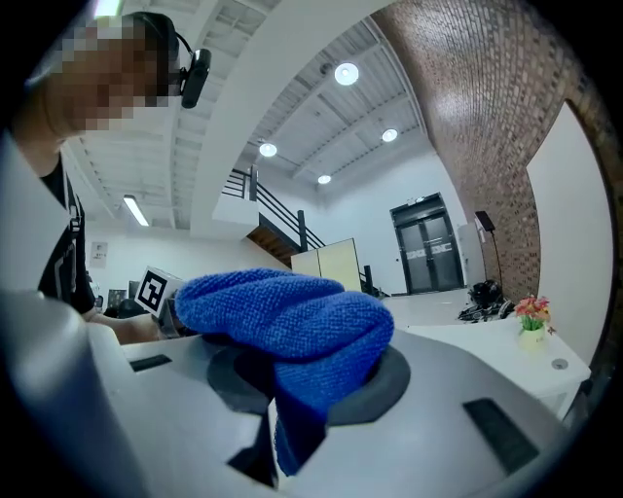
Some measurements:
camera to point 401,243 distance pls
approximately 16.5 ft
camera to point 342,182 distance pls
approximately 22.4 ft
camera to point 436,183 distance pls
approximately 13.1 ft
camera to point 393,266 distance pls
approximately 16.7 ft
